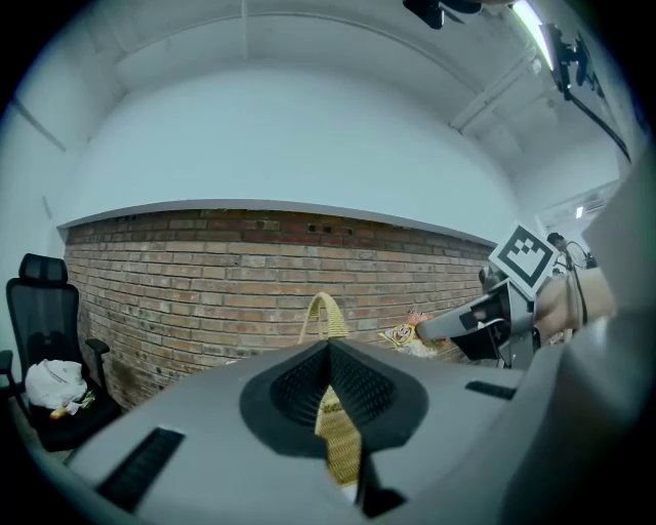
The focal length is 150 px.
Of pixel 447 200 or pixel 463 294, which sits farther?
pixel 463 294

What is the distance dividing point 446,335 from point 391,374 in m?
0.153

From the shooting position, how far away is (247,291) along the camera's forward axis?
0.636m

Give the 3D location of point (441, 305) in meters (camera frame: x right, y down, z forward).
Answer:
(0.745, 0.271, 0.862)

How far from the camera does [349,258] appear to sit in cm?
76.1

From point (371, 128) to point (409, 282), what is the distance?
0.970 meters

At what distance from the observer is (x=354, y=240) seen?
78.1cm

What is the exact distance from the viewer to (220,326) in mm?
585

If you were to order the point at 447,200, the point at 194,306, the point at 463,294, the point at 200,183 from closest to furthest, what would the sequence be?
the point at 200,183, the point at 194,306, the point at 447,200, the point at 463,294

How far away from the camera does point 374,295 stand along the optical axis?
764 millimetres

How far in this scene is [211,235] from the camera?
24.76 inches

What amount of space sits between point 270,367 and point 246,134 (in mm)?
937

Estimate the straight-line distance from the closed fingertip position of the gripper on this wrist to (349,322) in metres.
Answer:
0.654

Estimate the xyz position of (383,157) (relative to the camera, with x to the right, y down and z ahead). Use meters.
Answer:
(0.318, -0.596, 0.741)

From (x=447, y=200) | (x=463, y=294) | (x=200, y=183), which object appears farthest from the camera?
(x=463, y=294)

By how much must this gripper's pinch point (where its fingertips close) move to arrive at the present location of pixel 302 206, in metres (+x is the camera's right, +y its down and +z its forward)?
(-0.110, -0.295, 0.520)

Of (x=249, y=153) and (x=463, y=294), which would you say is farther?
(x=463, y=294)

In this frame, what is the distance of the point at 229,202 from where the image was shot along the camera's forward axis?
1.835ft

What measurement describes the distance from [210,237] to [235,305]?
1.112ft

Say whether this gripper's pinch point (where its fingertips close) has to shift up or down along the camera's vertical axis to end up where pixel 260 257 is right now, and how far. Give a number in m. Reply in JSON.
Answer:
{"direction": "up", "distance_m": 0.079}

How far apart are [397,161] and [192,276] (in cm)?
123.3

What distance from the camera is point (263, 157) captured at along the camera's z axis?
1.928 feet

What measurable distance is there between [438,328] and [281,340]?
0.643 m

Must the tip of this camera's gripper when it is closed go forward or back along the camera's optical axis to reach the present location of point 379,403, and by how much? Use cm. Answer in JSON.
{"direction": "back", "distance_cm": 5.5}

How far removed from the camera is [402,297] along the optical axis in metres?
0.800

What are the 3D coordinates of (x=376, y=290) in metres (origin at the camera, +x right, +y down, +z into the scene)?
(0.255, 0.140, 0.770)

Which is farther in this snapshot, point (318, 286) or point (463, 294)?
point (463, 294)
